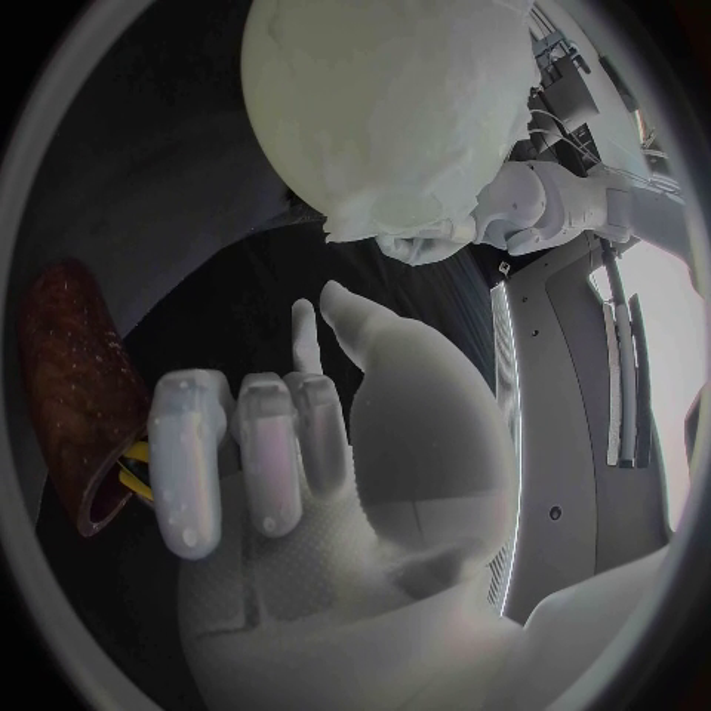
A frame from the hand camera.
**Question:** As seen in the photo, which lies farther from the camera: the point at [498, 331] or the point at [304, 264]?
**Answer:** The point at [498, 331]

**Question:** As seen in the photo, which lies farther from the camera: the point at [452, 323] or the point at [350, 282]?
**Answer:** The point at [452, 323]

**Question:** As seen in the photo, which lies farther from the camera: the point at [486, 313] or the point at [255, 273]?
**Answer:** The point at [486, 313]

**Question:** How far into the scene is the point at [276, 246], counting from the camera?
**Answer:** 57.2 centimetres

